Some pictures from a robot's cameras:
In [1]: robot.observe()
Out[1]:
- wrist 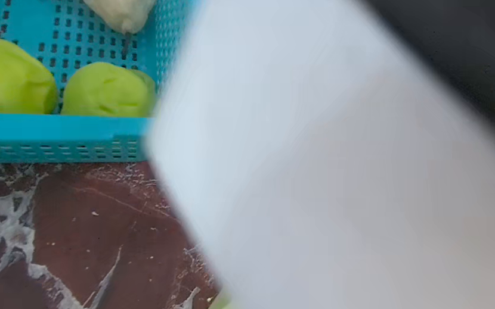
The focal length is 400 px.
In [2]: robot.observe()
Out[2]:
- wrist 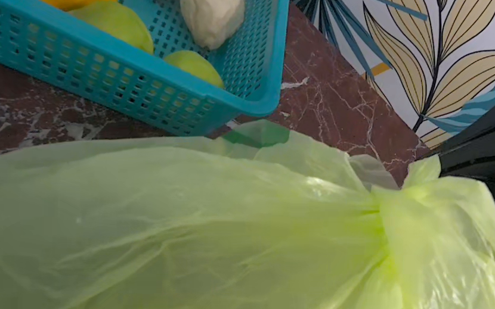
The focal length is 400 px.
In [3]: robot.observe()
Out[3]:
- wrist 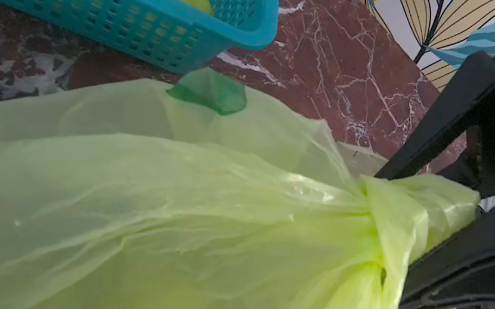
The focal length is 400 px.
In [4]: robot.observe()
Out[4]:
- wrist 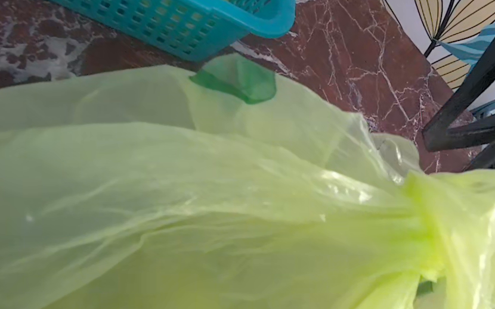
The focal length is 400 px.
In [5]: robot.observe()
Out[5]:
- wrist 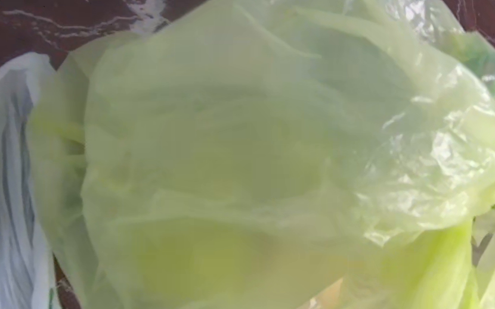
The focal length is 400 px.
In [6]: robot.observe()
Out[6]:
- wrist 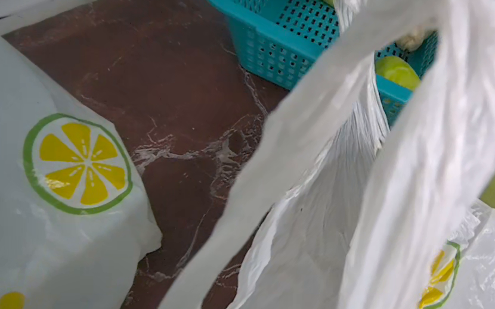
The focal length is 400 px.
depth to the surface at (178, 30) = 46.8 centimetres
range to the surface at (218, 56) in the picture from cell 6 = 45.9 centimetres
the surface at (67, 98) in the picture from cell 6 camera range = 32.8 centimetres
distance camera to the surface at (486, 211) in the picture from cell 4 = 9.6 centimetres
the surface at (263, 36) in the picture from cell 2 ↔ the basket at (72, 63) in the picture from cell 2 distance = 18.1 centimetres
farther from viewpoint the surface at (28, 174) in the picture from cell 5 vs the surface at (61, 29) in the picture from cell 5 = The surface at (61, 29) in the picture from cell 5
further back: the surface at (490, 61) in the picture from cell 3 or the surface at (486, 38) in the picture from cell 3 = The surface at (486, 38) in the picture from cell 3
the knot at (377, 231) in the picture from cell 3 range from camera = 12.0 centimetres
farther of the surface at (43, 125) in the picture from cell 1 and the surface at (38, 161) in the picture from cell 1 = The surface at (38, 161) in the picture from cell 1
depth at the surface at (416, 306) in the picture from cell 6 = 6.8 centimetres
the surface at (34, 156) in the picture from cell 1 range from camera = 35.5 centimetres
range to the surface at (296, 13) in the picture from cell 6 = 49.7 centimetres
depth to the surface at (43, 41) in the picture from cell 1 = 43.0 centimetres
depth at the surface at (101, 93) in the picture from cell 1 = 34.0 centimetres
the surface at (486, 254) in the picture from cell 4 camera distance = 9.6 centimetres
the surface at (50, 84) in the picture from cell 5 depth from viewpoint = 23.9 centimetres
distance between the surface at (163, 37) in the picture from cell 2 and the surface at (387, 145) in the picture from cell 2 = 35.4 centimetres
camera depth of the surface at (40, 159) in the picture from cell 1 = 36.6 centimetres
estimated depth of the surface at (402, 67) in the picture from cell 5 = 11.9 centimetres
